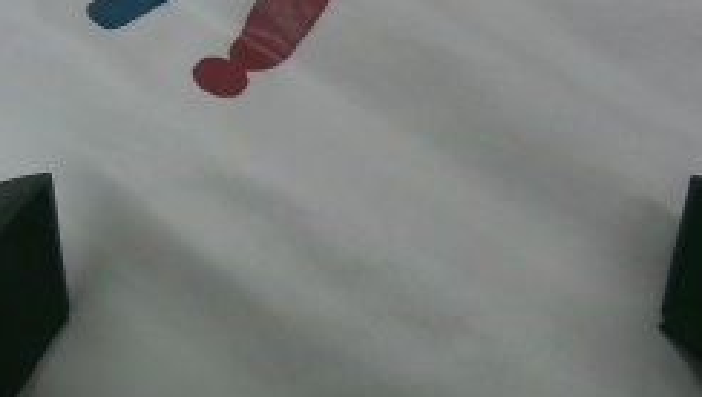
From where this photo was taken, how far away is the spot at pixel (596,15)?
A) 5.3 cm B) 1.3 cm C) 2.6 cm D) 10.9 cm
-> D)
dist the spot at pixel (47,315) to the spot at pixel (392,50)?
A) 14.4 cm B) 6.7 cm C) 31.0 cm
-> B)
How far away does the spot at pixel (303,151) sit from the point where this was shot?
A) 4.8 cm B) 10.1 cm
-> B)
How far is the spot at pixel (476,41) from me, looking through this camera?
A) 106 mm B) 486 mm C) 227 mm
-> A)
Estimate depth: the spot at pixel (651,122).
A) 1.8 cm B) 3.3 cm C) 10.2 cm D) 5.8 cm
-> C)
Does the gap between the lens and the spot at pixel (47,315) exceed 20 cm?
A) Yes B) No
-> B)
